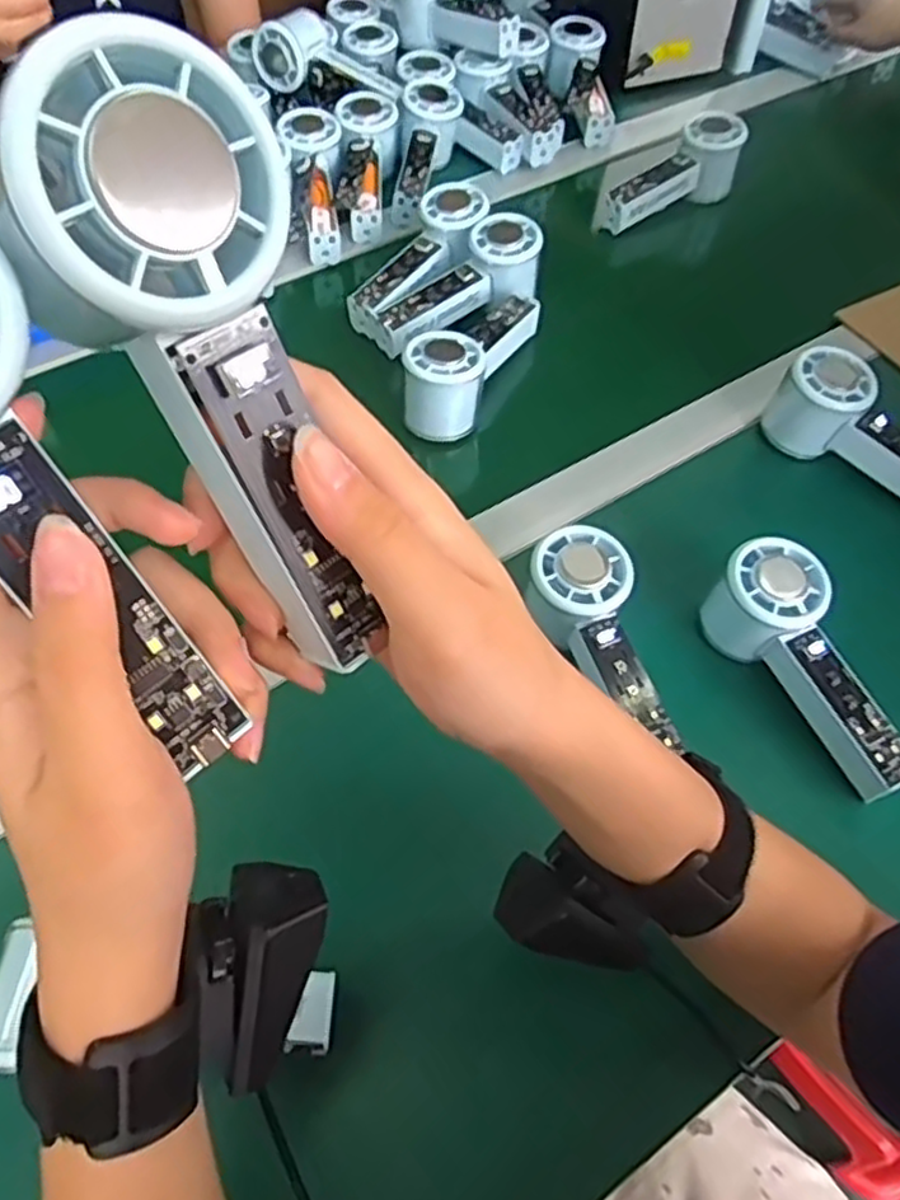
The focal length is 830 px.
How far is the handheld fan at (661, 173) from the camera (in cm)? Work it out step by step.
Edge pixels: (593, 224), (748, 136)
True span ~ 16.4 cm
Apparent span = sqrt((748 - 593)**2 + (224 - 136)**2) = 178 px
Depth = focal length * true span / apparent span = 830 * 16.4 / 178 = 76.5 cm
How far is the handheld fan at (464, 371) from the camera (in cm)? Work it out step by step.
Edge pixels: (515, 296), (421, 439)
True span ~ 12.9 cm
Apparent span = sqrt((515 - 421)**2 + (439 - 296)**2) = 171 px
Depth = focal length * true span / apparent span = 830 * 12.9 / 171 = 62.6 cm
